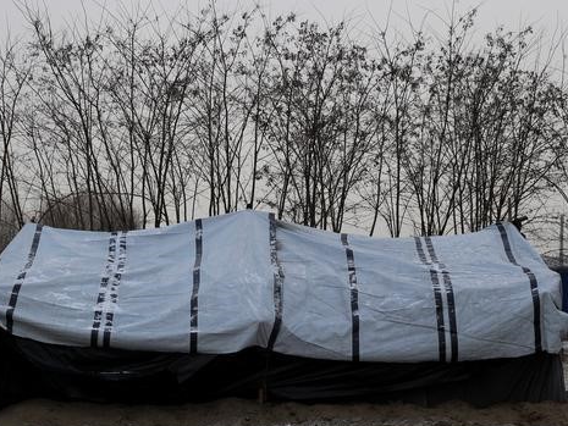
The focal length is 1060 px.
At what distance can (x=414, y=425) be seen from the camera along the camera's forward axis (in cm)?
1050

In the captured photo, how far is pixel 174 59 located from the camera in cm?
2004

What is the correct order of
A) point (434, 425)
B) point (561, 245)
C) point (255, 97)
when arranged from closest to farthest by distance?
point (434, 425) → point (255, 97) → point (561, 245)

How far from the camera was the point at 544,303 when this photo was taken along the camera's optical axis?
11.1m

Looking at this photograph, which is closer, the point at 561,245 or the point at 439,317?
the point at 439,317

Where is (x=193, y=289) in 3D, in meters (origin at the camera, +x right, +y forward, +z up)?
(-0.95, 11.04, -0.80)

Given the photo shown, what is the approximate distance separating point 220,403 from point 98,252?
7.70 ft

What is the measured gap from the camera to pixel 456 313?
11.0m

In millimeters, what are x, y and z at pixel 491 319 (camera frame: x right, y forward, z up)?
(2141, 10992, -1094)

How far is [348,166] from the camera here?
21194 mm

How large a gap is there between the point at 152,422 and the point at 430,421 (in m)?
2.76

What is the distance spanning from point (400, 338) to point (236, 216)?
2357 millimetres

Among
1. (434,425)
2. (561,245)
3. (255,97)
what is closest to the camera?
(434,425)

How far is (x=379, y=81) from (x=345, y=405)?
11.5 metres

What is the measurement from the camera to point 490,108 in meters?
21.9

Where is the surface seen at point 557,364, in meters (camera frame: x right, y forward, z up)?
(2.91, 11.38, -1.61)

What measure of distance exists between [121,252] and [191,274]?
3.26ft

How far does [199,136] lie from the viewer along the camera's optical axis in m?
20.6

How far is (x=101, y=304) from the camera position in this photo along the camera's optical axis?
1085 centimetres

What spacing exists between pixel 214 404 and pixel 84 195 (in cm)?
1224

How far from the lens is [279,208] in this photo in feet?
68.5

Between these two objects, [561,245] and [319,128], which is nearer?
[319,128]

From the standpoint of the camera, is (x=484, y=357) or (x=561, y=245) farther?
(x=561, y=245)
